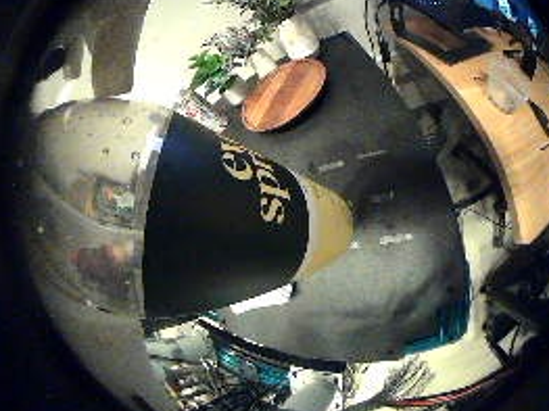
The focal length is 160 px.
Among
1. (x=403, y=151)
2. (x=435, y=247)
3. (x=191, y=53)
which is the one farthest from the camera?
(x=191, y=53)

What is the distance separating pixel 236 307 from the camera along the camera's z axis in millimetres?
310

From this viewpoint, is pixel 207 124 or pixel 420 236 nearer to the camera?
pixel 420 236

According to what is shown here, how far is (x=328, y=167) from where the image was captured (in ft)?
0.877

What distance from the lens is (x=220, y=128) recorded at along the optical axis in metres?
0.516

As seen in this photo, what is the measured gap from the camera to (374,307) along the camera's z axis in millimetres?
184

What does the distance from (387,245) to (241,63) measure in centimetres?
58.0

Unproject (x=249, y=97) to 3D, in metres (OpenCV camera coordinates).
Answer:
(-0.089, -0.328, 0.413)

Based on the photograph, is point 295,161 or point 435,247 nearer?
point 435,247

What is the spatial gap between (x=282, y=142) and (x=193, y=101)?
1.119 feet

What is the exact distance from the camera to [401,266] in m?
0.173

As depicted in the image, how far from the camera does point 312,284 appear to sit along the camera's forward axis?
0.819 ft

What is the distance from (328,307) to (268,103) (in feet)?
1.525

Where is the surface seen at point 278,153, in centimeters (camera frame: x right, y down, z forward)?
(0.8, -11.9, 34.7)

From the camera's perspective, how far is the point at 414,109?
2.090 feet

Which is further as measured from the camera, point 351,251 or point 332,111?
point 332,111

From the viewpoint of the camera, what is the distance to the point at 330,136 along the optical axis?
275mm

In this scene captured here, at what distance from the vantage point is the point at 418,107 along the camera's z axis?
0.610 metres

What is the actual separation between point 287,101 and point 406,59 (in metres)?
0.684

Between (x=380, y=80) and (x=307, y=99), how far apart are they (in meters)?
0.176

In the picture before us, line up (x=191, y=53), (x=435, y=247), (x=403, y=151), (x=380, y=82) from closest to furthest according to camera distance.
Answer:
(x=435, y=247) → (x=403, y=151) → (x=380, y=82) → (x=191, y=53)

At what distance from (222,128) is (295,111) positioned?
1.100 ft

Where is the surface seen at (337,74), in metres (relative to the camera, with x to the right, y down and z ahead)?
(0.152, -0.335, 0.291)
